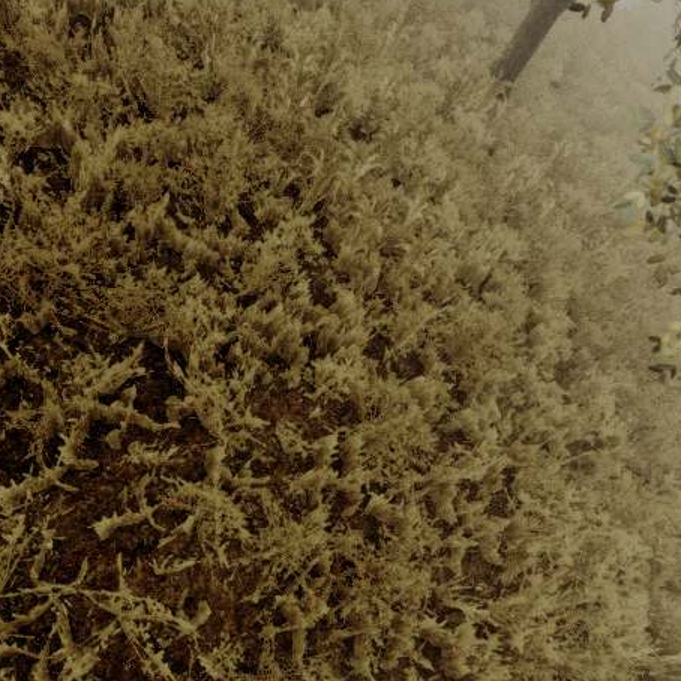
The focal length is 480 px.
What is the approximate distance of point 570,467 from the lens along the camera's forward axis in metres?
4.51

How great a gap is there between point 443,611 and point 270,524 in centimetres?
143

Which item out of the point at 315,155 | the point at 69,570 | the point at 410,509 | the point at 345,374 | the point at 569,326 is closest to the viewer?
the point at 69,570

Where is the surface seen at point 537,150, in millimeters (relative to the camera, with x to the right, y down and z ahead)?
(2876, -2735, 6697)

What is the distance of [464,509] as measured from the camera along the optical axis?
373 cm

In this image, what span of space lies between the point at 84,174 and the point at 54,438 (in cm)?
183

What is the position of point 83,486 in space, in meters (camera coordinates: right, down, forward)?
(-1.47, 0.85, 2.94)

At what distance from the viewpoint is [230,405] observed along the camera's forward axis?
112 inches

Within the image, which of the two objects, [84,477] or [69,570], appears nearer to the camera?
[69,570]

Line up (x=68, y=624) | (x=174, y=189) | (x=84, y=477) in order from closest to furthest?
(x=68, y=624), (x=84, y=477), (x=174, y=189)

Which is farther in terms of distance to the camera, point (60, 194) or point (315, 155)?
point (315, 155)

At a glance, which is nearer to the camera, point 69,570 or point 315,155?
point 69,570

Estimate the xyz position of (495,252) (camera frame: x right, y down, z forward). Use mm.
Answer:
(1749, -973, 5189)

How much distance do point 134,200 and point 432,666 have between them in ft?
12.9

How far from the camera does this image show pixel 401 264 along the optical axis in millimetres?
4352

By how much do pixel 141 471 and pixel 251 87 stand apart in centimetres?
329

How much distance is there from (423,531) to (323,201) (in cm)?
321

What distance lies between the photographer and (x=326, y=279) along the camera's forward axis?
4.41m

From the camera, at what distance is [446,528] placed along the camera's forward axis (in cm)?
368

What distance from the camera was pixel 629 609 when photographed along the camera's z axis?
338 centimetres

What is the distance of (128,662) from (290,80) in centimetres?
465

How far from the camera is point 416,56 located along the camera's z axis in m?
6.81

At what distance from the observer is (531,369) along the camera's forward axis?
4.71m
